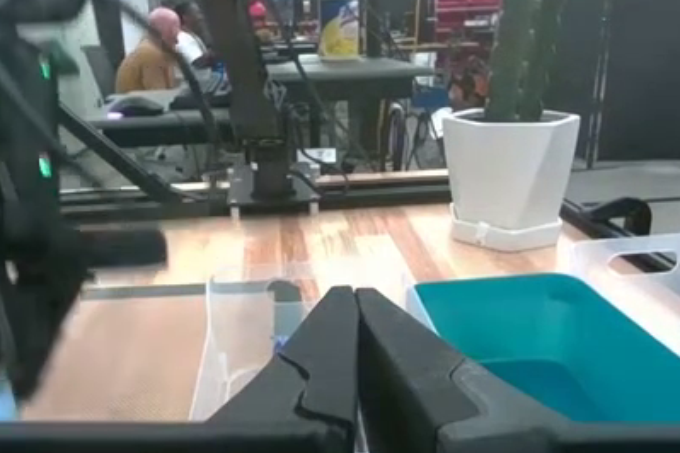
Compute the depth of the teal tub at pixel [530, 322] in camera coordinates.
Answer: 40.6 centimetres
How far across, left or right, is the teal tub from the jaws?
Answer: 16.0 centimetres right
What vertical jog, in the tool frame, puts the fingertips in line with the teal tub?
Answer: 16.3 centimetres down
